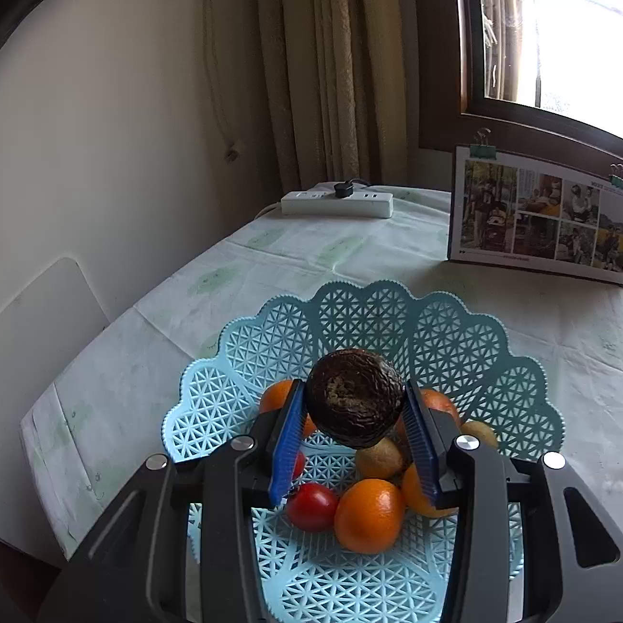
Q1. Look at the red tomato at pixel column 313, row 506: is the photo calendar to its left or its right in the photo?
A1. Right.

Q2. Imagine sliding the white power strip at pixel column 337, row 204 to where the photo calendar at pixel column 543, row 216 is: how far left/right, up/down and forward/back does it go, by the camera's axes? Use centimeters.
A2. Right: 25.8 cm; down: 5.5 cm; back: 15.4 cm.

Q3. The photo calendar is the target. Which way does the dark wrinkled avocado have to move in the image to reach it, right or left?
A3. Right.

Q4. Imagine someone sliding the photo calendar over to the brownish kiwi. Right or left, in the image?
A4. Left.

